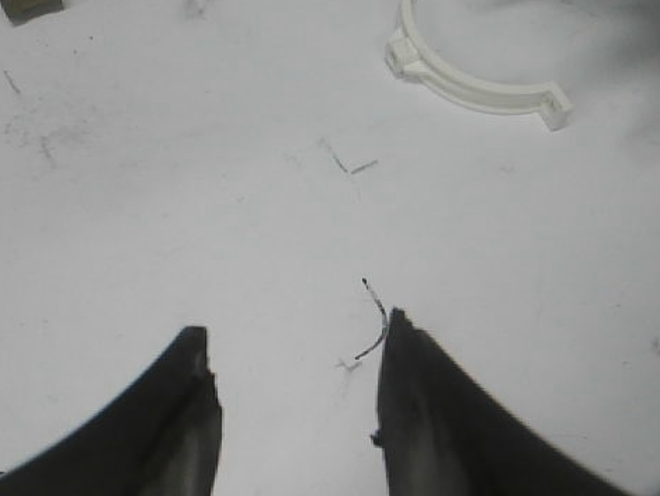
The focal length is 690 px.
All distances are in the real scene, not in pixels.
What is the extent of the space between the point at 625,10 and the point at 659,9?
22 mm

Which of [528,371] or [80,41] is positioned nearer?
[528,371]

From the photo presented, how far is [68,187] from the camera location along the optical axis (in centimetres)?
36.0

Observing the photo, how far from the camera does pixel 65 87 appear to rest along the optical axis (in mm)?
384

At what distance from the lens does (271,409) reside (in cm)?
32.2

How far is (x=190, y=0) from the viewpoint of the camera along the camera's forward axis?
1.366 feet

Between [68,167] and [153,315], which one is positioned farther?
[68,167]

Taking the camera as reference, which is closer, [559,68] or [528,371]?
[528,371]

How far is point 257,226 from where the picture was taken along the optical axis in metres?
0.359

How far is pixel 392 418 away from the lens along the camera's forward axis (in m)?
0.118

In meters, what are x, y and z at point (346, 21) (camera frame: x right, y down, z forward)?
(0.010, -0.139, 0.417)

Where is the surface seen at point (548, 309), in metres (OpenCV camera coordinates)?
(0.109, 0.031, 0.351)

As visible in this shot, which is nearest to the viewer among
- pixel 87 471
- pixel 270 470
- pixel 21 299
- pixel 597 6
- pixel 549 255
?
pixel 87 471

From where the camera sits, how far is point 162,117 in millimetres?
381

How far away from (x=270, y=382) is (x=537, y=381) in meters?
0.127

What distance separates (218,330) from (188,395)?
0.786 feet

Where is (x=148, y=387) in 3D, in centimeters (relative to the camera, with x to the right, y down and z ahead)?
(-2.6, 2.0, 9.8)

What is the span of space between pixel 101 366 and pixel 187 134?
13.3cm

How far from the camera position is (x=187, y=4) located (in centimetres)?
41.5

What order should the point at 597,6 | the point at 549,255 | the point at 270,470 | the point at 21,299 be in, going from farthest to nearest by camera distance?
the point at 597,6 → the point at 549,255 → the point at 21,299 → the point at 270,470

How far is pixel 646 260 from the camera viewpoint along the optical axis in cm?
36.7

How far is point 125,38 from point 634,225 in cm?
30.5

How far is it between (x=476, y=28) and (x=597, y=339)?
198mm
